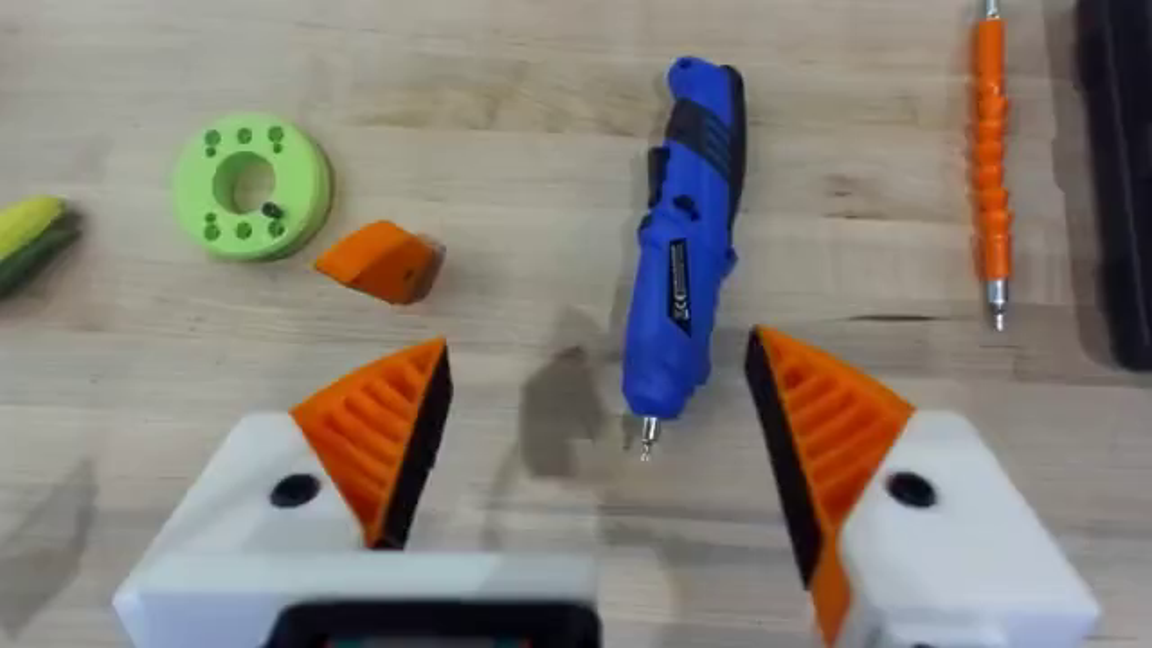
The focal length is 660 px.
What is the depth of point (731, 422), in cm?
38.4
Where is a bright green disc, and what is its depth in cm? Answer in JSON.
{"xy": [254, 234], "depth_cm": 38.4}
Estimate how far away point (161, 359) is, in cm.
39.9
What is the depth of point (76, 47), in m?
0.423
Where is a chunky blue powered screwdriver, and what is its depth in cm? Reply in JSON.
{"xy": [697, 161], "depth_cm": 36.2}
